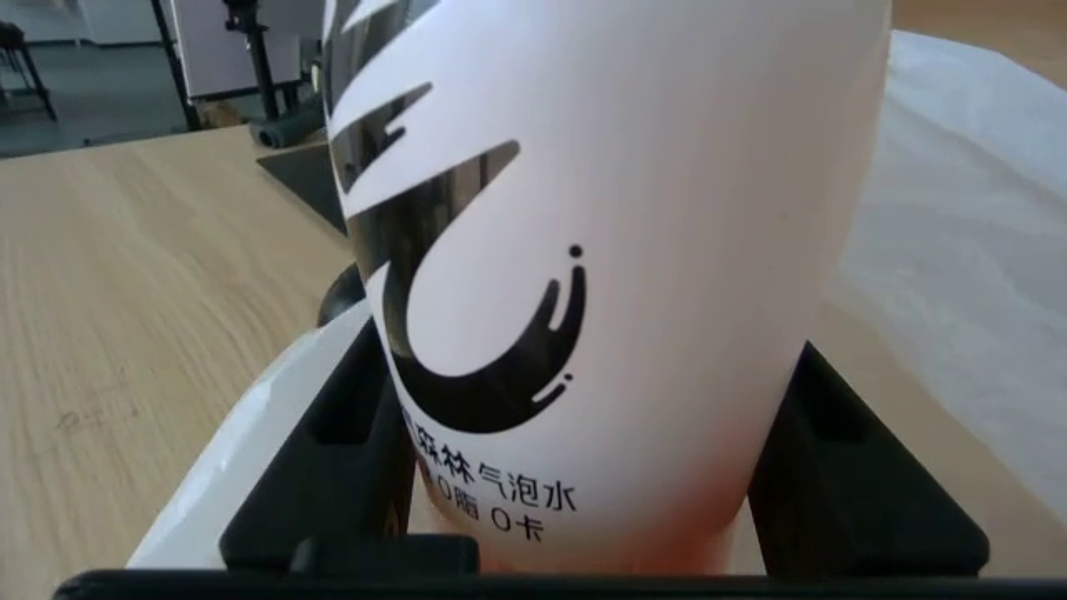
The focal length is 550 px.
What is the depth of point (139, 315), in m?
0.30
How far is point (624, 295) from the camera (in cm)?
6.1
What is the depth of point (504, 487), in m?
0.08
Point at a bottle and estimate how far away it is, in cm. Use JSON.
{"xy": [602, 150], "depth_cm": 5.4}
